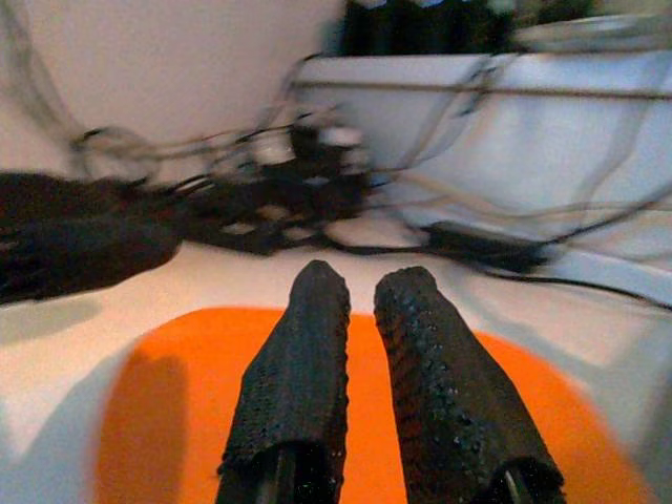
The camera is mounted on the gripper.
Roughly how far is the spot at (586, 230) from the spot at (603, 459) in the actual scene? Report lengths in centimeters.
Just about 28.8 cm.
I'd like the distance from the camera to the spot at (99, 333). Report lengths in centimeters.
Around 26.2 cm.
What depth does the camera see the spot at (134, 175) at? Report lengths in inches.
It's roughly 24.2 in from the lens.
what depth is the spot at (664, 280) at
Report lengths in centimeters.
Roughly 41.1 cm from the viewpoint.
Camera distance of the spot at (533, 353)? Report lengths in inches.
Looks like 12.0 in.
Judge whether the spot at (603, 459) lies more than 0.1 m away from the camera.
yes
